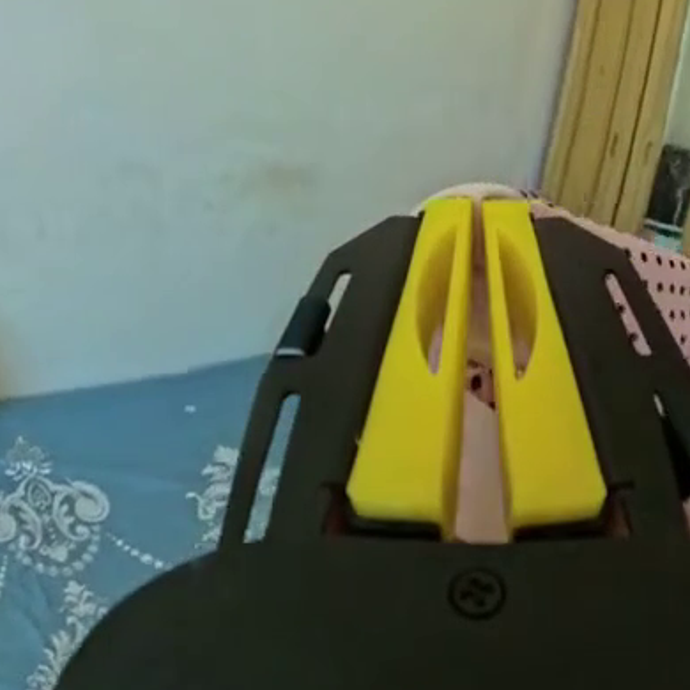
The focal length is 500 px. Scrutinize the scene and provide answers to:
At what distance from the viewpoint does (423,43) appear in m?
1.225

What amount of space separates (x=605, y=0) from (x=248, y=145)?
138.4 centimetres

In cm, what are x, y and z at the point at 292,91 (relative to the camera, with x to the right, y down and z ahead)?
(-14.9, -59.7, 110.8)

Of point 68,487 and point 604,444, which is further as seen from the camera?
point 68,487

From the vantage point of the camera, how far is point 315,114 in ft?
3.840

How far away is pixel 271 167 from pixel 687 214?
1346 millimetres

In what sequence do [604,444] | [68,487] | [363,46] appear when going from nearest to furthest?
1. [604,444]
2. [68,487]
3. [363,46]

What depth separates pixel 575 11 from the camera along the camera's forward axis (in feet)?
4.823

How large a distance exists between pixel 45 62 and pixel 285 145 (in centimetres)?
59.5

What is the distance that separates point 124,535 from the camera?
852 mm

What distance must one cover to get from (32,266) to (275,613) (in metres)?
1.151

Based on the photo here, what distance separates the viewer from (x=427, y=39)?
1225 millimetres

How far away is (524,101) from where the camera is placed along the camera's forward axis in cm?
155.5

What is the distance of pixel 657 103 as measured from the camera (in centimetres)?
129.2

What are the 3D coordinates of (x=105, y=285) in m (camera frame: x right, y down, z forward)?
(-0.548, -0.107, 1.090)

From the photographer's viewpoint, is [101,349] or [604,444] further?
[101,349]

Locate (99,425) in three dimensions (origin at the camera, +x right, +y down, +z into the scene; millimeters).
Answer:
(-544, 195, 1073)

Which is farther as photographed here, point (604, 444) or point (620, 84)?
point (620, 84)

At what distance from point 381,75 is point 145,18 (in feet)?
2.099

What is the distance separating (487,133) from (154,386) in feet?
4.207

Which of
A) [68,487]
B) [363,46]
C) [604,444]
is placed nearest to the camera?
[604,444]

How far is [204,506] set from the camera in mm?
941

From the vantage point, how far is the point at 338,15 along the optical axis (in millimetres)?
1061
